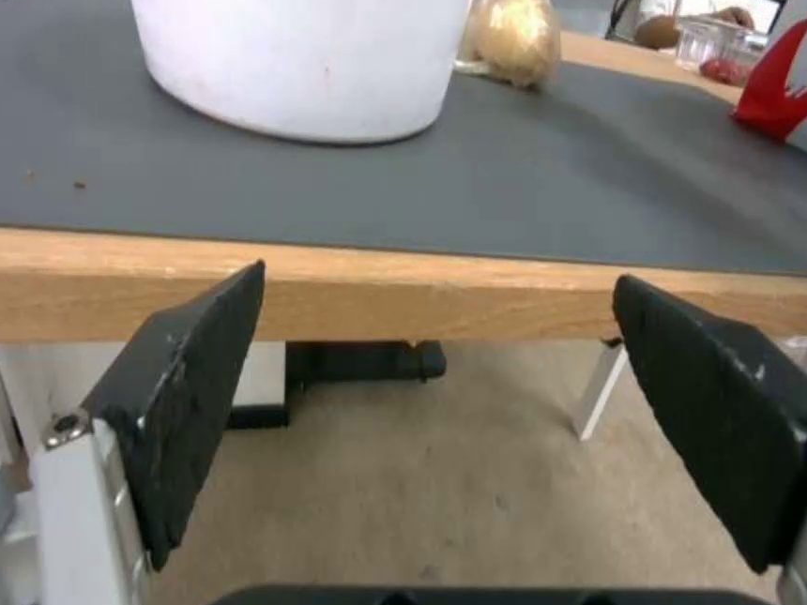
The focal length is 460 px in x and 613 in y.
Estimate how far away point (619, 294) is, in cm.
12.2
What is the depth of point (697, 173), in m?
0.331
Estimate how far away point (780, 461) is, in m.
0.075
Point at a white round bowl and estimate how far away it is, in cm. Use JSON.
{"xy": [316, 46], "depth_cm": 20.2}
